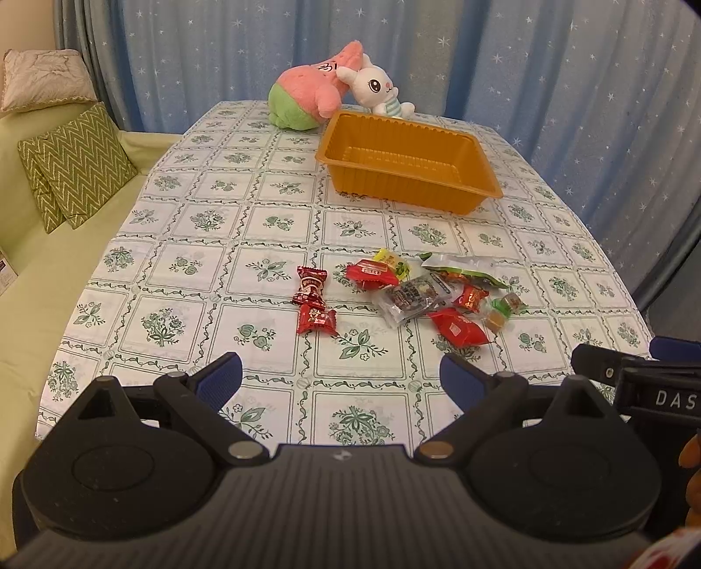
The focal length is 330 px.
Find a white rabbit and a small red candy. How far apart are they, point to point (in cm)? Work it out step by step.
White rabbit: at (373, 89), depth ≈ 58.3 cm
Small red candy: at (312, 318), depth ≈ 30.6 cm
Offset across the image ≈ 42.9 cm
Depth offset = 58.3 − 30.6 = 27.7 cm
Distance = √(offset across the image² + depth offset²) = √(42.9² + 27.7²) = 51.1 cm
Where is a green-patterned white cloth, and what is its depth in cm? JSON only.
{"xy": [196, 279], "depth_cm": 34.2}
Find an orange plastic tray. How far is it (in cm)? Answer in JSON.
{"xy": [376, 156], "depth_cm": 56.5}
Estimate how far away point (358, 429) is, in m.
0.250
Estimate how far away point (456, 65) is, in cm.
75.8
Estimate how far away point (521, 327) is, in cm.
33.5
